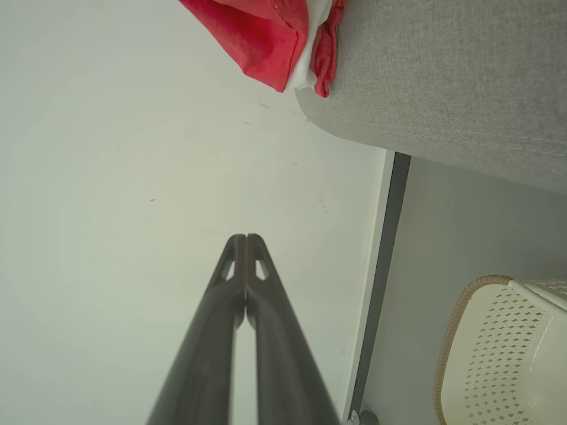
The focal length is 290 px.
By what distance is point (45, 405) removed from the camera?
73.7cm

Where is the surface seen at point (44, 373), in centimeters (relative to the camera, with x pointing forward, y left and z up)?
(69.9, 66.5, -44.7)

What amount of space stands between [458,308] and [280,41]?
41.8 cm

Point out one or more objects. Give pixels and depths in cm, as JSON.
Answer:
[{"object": "seat", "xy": [470, 88], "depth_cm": 16.4}]

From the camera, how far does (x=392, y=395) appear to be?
86.5 centimetres

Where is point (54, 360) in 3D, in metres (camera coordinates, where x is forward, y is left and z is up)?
(0.693, 0.625, -0.402)

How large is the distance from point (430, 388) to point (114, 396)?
2.913 feet

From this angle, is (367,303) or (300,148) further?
(367,303)

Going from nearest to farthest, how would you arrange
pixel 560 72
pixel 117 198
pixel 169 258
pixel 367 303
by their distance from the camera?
pixel 560 72 → pixel 117 198 → pixel 169 258 → pixel 367 303

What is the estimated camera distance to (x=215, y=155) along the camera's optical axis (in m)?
0.61

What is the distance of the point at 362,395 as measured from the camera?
102.5 cm

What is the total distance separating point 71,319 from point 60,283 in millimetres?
113

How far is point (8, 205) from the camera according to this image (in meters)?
0.54

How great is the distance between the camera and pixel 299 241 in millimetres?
738

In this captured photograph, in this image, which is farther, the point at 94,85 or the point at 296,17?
the point at 94,85

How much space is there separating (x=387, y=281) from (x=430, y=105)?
2.361 feet

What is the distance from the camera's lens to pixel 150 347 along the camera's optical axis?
0.75 m

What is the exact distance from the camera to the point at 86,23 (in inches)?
18.70
